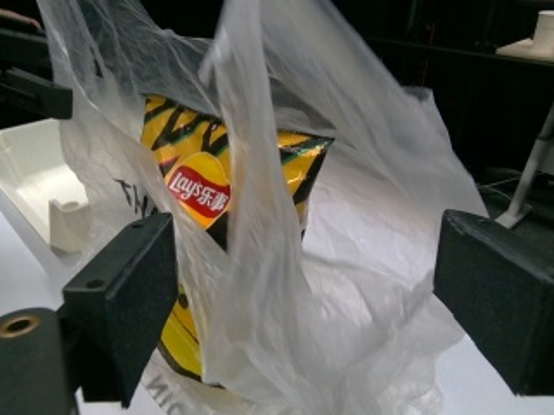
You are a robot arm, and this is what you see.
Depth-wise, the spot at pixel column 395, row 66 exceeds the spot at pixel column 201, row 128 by 57.0 inches.
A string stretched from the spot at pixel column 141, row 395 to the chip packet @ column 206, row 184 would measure 7.0 inches.
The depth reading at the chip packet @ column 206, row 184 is 10.1 inches.
